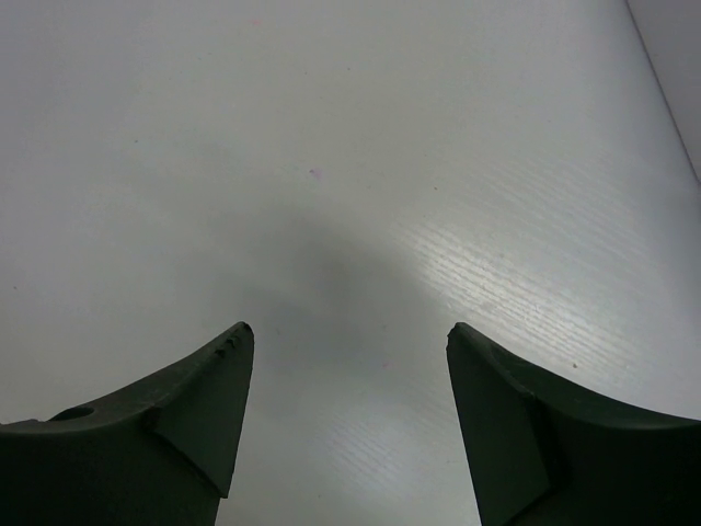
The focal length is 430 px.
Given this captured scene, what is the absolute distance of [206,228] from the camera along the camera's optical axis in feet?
0.925

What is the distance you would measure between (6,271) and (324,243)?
0.744ft

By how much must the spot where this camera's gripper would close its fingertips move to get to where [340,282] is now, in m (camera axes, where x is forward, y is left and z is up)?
(0.123, 0.008, 0.013)

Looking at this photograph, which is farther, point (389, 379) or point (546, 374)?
point (389, 379)

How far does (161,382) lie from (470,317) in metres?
0.205

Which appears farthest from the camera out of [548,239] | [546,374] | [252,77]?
[252,77]

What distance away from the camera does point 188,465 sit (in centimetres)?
9.0

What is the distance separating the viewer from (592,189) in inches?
10.09

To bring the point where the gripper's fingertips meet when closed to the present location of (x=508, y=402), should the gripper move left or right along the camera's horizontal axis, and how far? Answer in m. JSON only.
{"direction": "right", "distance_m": 0.034}

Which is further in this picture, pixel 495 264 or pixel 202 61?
pixel 202 61

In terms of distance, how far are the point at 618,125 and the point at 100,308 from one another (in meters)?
0.351

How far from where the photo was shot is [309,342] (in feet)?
0.899

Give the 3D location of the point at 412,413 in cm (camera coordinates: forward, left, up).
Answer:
(26.7, -3.5, -9.2)

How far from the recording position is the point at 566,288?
0.844 ft

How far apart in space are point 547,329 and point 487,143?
4.67 inches

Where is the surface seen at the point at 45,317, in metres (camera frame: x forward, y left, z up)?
(0.294, 0.214, -0.035)

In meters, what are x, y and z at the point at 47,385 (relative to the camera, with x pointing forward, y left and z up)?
(0.294, 0.213, -0.082)

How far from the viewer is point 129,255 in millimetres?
288

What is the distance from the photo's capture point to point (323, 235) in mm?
273

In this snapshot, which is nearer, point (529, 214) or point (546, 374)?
point (546, 374)

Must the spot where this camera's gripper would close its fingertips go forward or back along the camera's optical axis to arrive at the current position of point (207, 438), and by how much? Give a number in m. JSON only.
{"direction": "back", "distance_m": 0.048}

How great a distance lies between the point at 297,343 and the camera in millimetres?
275

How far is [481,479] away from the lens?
112 millimetres

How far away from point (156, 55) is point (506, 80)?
0.754 feet

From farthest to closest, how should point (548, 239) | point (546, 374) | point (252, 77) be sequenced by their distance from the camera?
point (252, 77) > point (548, 239) > point (546, 374)

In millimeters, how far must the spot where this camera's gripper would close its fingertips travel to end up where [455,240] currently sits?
138

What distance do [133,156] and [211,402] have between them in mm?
242
